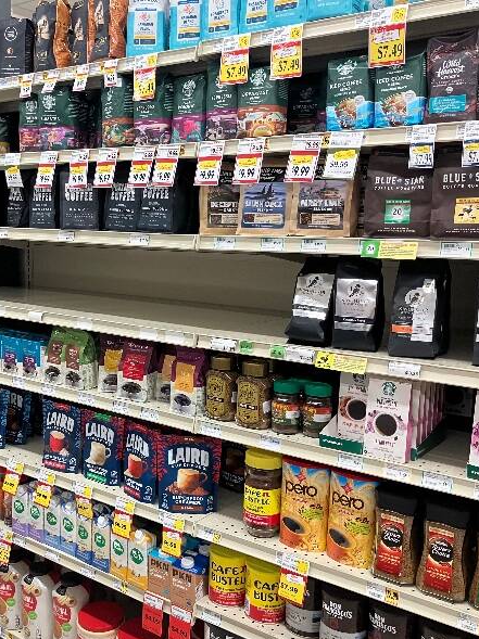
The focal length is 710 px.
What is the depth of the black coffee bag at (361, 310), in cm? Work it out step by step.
Edge pixels: (363, 258), (357, 351)
True span ~ 26.2 cm
Span in the image = sqrt((363 - 357)**2 + (351 - 258)**2) = 93 px
Depth = focal length * true span / span in the image = 710 * 26.2 / 93 = 200.0 cm
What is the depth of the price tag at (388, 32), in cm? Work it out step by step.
Edge pixels: (390, 6), (386, 67)
True span ~ 15.4 cm
Span in the image = sqrt((390 - 386)**2 + (67 - 6)**2) = 61 px
Depth = focal length * true span / span in the image = 710 * 15.4 / 61 = 179.2 cm
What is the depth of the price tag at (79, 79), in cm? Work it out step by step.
Edge pixels: (83, 64), (78, 92)
True span ~ 9.8 cm
Span in the image = sqrt((83 - 78)**2 + (92 - 64)**2) = 28 px
Depth = focal length * true span / span in the image = 710 * 9.8 / 28 = 248.5 cm
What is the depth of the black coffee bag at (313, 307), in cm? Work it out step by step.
Edge pixels: (315, 257), (306, 345)
True span ~ 25.9 cm
Span in the image = sqrt((315 - 306)**2 + (345 - 257)**2) = 88 px
Depth = focal length * true span / span in the image = 710 * 25.9 / 88 = 209.0 cm
